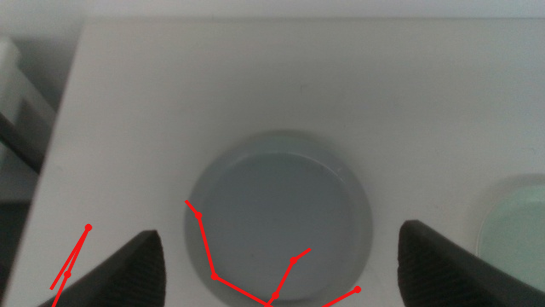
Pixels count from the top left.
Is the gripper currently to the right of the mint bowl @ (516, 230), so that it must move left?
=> Nope.
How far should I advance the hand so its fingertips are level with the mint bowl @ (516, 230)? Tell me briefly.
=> Looks like 23.4 centimetres.
